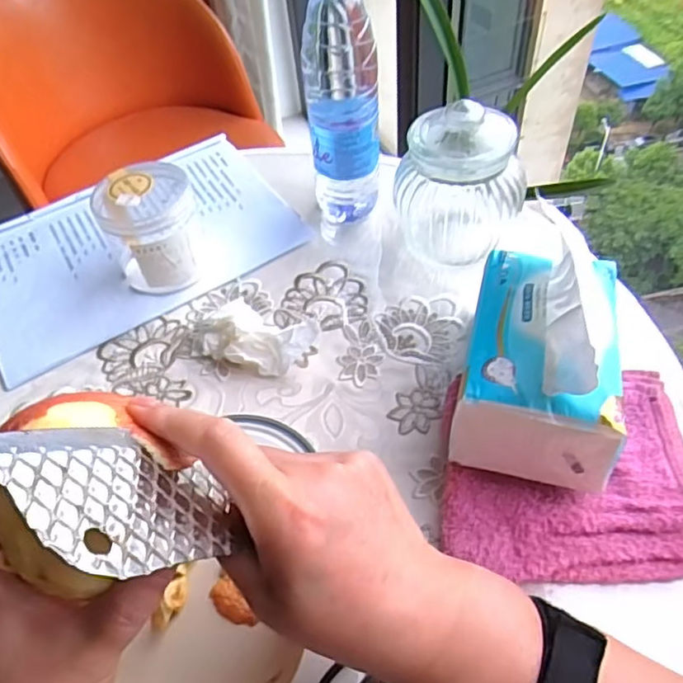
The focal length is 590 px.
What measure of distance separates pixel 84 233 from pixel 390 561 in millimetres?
485

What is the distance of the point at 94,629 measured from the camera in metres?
0.231

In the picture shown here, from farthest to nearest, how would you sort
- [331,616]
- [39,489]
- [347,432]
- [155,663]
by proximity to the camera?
[347,432] > [155,663] > [331,616] > [39,489]

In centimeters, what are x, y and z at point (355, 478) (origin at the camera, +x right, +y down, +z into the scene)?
(0.6, 5.8, 24.8)

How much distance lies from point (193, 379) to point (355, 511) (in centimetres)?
26.3

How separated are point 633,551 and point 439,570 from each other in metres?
0.166

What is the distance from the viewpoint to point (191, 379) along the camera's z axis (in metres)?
0.466

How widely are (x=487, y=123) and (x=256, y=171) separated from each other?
0.890 ft

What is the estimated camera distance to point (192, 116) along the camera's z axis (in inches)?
45.61

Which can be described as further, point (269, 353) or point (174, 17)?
point (174, 17)

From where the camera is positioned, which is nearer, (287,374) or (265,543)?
(265,543)

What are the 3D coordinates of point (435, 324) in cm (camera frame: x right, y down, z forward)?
(7.7, -1.4, 47.9)

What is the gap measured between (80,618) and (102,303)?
34.2 centimetres

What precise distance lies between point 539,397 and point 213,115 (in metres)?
1.025

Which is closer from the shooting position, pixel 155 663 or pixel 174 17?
pixel 155 663

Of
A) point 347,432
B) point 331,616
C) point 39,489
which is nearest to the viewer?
point 39,489

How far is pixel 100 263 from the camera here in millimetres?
558

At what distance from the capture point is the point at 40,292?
21.17 inches

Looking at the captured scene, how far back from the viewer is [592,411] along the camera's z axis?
0.322 metres

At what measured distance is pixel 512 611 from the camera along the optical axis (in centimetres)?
24.8

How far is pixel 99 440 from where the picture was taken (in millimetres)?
218

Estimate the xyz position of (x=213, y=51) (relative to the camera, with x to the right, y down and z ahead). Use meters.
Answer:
(-0.240, -0.543, 1.098)

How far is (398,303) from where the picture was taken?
1.628 ft
